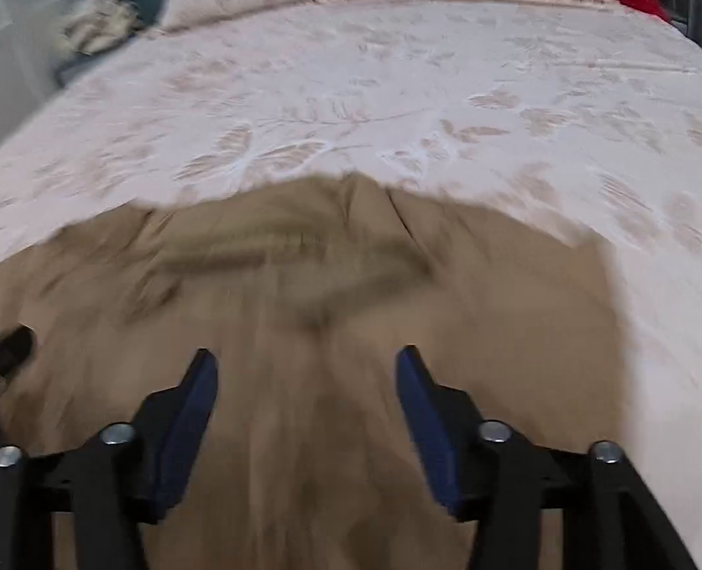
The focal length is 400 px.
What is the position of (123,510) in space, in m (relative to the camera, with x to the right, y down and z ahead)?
(-0.038, 0.041, 0.054)

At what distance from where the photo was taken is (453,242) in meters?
0.24

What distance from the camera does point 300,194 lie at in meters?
0.28

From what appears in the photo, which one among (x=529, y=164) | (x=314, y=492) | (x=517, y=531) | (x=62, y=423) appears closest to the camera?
(x=517, y=531)

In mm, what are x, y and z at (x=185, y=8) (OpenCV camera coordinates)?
(-463, -798, 892)

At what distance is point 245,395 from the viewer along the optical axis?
19.0 centimetres

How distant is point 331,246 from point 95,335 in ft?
0.54

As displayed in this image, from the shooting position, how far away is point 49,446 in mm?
166

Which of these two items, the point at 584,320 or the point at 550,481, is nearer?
the point at 550,481

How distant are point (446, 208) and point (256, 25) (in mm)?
845

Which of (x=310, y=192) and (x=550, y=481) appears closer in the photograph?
(x=550, y=481)

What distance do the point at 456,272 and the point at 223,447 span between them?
0.511 feet

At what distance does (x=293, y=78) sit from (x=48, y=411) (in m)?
0.51

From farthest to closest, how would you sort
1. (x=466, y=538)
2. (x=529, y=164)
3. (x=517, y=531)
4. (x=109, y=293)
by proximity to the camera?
(x=529, y=164)
(x=109, y=293)
(x=466, y=538)
(x=517, y=531)

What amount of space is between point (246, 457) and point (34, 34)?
76.55 inches

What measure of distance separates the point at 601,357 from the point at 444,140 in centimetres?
25.7

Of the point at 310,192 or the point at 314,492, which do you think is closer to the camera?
the point at 314,492

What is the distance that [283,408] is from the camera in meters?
0.18

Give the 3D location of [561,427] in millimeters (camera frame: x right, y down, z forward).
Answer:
(98, 67, 160)

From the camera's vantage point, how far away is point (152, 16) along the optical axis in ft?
3.91

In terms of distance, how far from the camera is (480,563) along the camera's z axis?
4.9 cm

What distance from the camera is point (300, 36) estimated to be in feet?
2.22

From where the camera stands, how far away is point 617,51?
1.800 feet
